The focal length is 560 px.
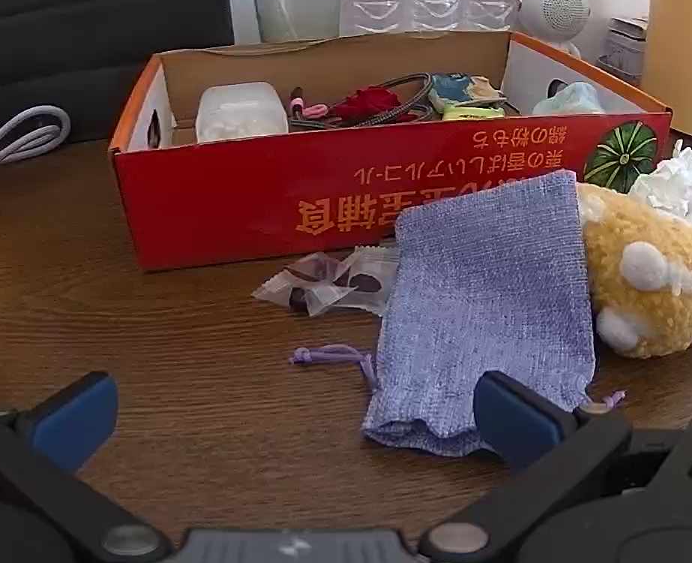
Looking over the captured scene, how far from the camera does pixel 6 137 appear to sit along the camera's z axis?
1.346 ft

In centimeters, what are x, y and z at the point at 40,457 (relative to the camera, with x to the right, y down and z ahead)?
(-4.6, 2.8, 7.3)

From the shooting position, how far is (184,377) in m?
0.227

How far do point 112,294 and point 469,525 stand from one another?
250 millimetres

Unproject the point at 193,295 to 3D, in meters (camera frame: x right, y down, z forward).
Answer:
(-0.076, 0.007, 0.274)

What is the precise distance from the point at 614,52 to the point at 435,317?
0.525m

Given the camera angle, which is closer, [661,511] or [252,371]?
[661,511]

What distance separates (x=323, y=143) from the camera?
0.858 ft

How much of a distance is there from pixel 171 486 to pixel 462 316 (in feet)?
0.473

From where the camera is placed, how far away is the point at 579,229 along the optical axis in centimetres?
22.7

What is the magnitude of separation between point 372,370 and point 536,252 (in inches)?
3.47

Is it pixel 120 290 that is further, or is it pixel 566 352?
pixel 120 290

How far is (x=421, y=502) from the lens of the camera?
0.592 feet

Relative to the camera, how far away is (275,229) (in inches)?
11.26

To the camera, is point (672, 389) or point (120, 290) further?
point (120, 290)

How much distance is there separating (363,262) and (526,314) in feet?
0.278

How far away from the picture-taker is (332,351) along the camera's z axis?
237mm

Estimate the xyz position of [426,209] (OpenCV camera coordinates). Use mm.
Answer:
(41, -35, 276)

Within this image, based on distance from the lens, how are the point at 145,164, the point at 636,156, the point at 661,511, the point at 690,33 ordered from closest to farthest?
1. the point at 661,511
2. the point at 145,164
3. the point at 636,156
4. the point at 690,33

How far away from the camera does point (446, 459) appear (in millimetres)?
195

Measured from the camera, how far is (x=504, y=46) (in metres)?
0.479

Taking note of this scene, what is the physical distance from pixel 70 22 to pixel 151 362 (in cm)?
34.4

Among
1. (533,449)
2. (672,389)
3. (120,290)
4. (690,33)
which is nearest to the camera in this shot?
(533,449)
